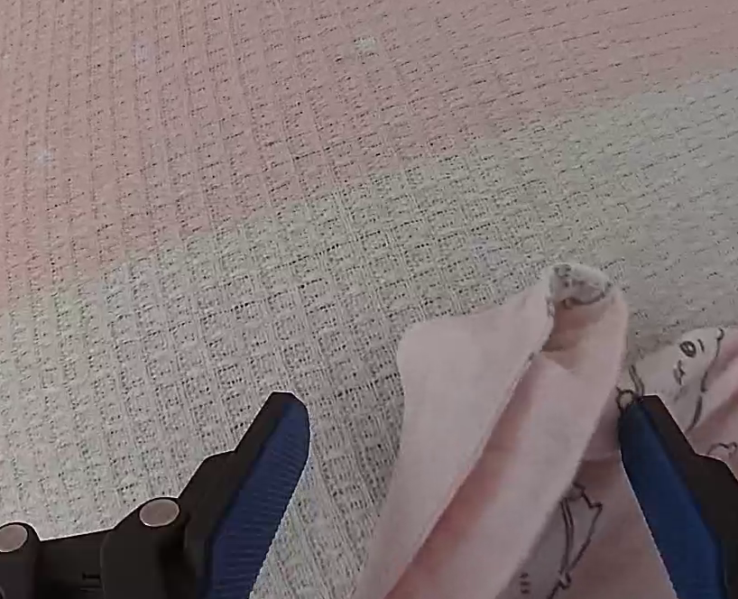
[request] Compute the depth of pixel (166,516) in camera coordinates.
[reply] About 8.0 centimeters.
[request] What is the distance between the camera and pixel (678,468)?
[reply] 8.0 centimeters.
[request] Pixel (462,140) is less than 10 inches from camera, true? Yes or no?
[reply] Yes.
